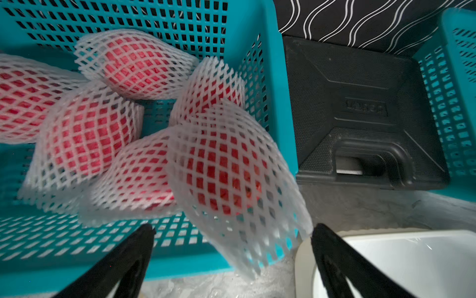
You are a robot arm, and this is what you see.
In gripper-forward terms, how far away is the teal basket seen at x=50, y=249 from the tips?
1.4 cm.
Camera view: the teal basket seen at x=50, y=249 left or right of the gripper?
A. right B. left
B. left
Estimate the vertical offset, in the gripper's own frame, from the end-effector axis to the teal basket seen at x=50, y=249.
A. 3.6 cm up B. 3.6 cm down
B. 3.6 cm down
